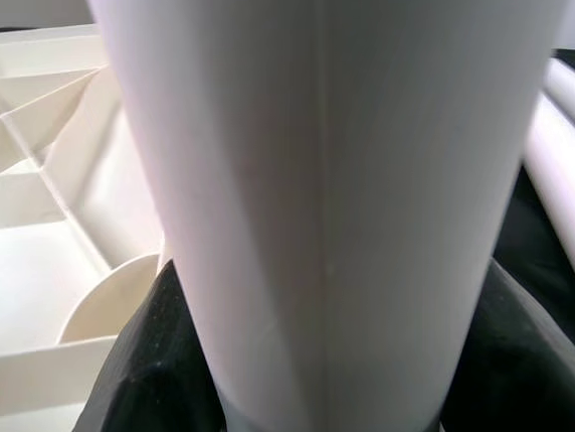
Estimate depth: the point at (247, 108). 4.4cm
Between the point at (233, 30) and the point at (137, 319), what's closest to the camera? The point at (233, 30)
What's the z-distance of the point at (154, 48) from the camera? 4.4cm
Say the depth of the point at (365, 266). 5.2cm
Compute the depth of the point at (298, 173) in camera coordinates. 4.6cm
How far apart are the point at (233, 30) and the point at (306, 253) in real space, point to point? 2.7cm
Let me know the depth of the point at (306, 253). 5.1cm
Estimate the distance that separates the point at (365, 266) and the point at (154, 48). 3.6cm
